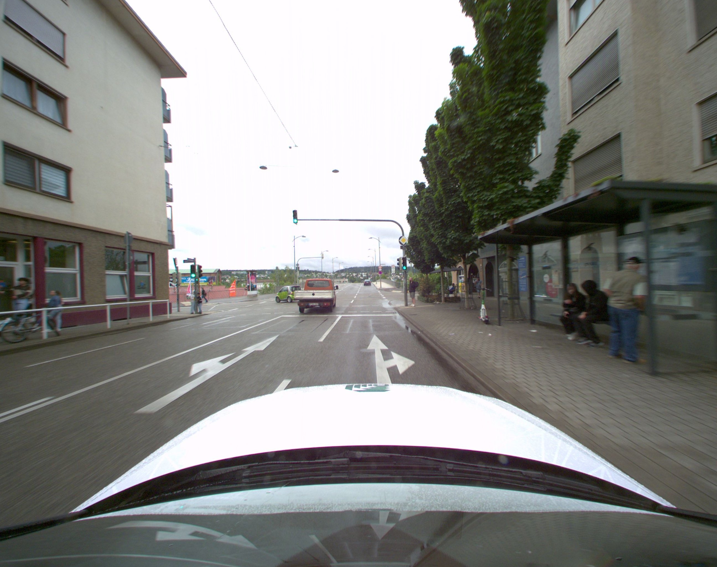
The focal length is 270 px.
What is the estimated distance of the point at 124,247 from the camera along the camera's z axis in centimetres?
1423

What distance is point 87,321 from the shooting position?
40.0 ft

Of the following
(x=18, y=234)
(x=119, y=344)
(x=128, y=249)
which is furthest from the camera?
(x=128, y=249)

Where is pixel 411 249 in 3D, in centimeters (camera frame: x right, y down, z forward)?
(403, -267, 2257)

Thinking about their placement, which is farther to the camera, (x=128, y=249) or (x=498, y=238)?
(x=128, y=249)

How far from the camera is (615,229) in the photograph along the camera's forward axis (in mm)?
9763

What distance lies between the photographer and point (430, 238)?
16959 millimetres

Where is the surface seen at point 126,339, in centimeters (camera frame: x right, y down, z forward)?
(-778, 185, 880)

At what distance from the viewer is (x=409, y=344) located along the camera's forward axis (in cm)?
679

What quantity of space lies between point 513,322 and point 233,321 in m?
11.4

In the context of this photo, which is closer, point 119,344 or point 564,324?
point 564,324

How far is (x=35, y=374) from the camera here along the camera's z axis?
5040 millimetres

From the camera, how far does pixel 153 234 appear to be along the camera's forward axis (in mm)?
16290

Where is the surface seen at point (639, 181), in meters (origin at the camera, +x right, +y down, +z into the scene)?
(4.04, -1.45, 3.94)

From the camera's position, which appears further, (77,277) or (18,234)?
(77,277)

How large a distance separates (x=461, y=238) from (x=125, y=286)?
58.5 feet

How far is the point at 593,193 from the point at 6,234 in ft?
58.6

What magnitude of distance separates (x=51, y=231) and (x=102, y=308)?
3863mm

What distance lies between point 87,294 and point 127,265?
269 centimetres

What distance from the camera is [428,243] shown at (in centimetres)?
1752

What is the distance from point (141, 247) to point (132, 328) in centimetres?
598

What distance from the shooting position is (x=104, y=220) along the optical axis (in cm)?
1320

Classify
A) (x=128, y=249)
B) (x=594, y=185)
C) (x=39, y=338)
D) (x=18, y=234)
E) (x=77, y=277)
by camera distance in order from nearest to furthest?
(x=594, y=185)
(x=39, y=338)
(x=18, y=234)
(x=77, y=277)
(x=128, y=249)
